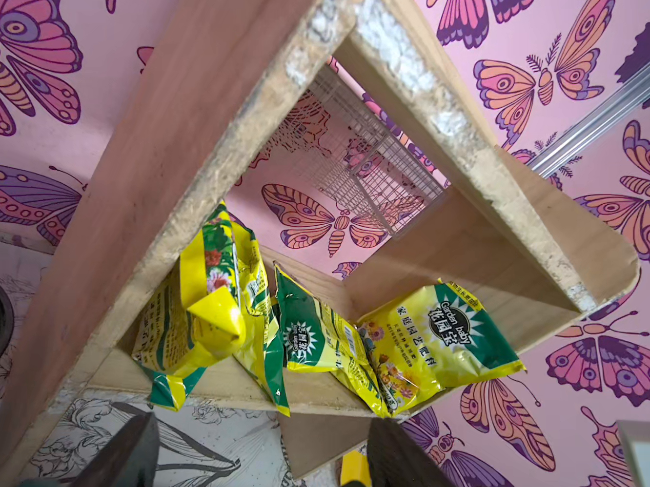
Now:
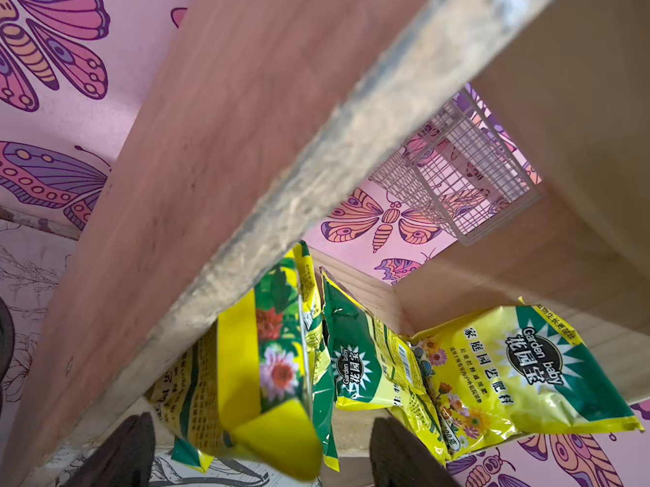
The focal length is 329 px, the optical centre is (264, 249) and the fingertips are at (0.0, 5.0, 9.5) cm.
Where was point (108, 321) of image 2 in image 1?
[100, 279]
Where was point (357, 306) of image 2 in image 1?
[306, 292]
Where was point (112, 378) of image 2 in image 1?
[108, 309]
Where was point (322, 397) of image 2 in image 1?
[272, 356]
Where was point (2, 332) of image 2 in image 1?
[3, 313]
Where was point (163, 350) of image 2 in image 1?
[144, 281]
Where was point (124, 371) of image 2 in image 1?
[118, 300]
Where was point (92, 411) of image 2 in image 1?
[91, 344]
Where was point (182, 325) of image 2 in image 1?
[157, 260]
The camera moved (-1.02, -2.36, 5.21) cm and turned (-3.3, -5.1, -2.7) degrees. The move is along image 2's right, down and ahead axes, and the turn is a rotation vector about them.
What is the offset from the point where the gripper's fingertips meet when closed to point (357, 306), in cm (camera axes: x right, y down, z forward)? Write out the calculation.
Match in image 1: (306, 292)
Lens distortion: small
Corrected for the turn = (306, 292) rotated by (3.3, 5.1, 2.7) degrees = (334, 276)
Shift in y = 276 − 306 = -30 px
Pixels from centre = 276 − 249 = 27 px
Depth = (focal length × move down − pixels from centre × move ahead) / shift = (329 × (-2.36) − 27 × 5.21) / (-30) = (-776.44 − 140.67) / (-30) = -917.11 / (-30) = 30.6 cm
Right of the camera ≈ 8.7 cm
Down from the camera ≈ 5.0 cm
Offset = (right, down, depth) − fingertips = (8.7, 5.0, 30.6) − (0.0, 5.0, 9.5) = (8.7, 0.0, 21.1) cm
Is that point where the fingertips would close? no
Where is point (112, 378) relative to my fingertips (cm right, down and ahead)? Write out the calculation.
Match in image 1: (108, 309)
Lens distortion: small
Corrected for the turn = (108, 309) rotated by (3.3, 5.1, 2.7) degrees = (142, 281)
Shift in y = 281 − 378 = -97 px
Pixels from centre = 281 − 249 = 32 px
Depth = (focal length × move down − pixels from centre × move ahead) / shift = (329 × (-2.36) − 32 × 5.21) / (-97) = (-776.44 − 166.72) / (-97) = -943.16 / (-97) = 9.7 cm
Right of the camera ≈ -4.5 cm
Down from the camera ≈ 3.6 cm
Offset = (right, down, depth) − fingertips = (-4.5, 3.6, 9.7) − (0.0, 5.0, 9.5) = (-4.5, -1.4, 0.2) cm
Is that point where the fingertips would close? maybe
